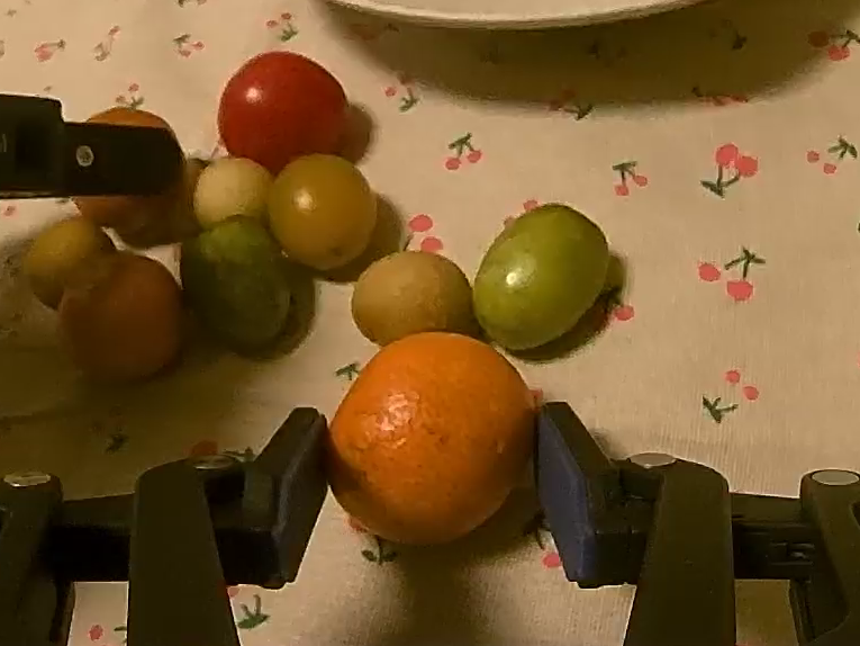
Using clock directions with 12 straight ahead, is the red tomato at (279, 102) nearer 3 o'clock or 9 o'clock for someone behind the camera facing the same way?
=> 9 o'clock
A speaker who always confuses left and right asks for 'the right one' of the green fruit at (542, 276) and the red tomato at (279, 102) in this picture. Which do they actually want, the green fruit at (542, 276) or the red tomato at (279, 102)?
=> The red tomato
